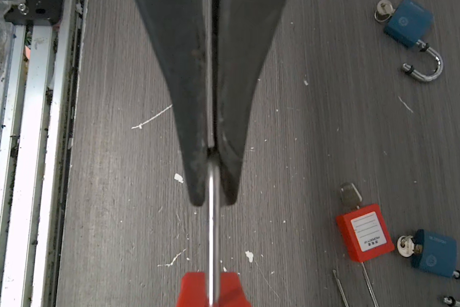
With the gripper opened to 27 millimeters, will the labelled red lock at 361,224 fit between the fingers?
Nope

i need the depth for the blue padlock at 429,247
285 millimeters

